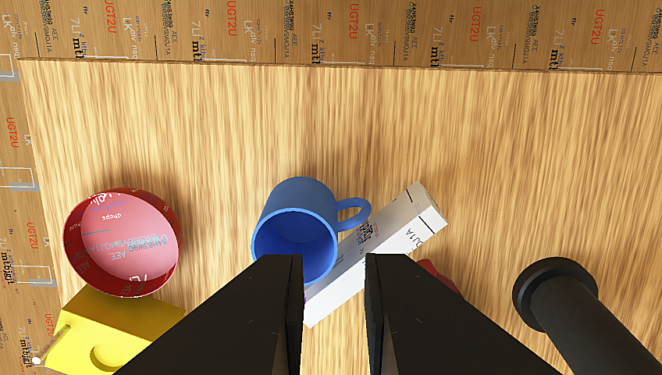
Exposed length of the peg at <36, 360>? 5 centimeters
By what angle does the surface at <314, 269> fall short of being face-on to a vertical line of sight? 90°
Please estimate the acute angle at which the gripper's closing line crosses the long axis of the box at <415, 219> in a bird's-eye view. 41°
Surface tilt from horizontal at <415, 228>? 0°
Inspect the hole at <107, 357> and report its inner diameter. 4 centimeters
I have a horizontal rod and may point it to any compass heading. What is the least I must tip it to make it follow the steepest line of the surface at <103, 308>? 90°
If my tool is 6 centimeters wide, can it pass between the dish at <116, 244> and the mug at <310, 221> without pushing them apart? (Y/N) Y
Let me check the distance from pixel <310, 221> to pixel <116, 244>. 22 centimeters
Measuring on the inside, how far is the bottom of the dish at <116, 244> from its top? 3 centimeters
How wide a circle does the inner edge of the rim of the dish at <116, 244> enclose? 12 centimeters
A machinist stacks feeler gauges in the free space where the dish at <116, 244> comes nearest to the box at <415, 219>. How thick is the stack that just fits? 13 centimeters
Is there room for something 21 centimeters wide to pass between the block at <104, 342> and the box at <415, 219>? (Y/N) N
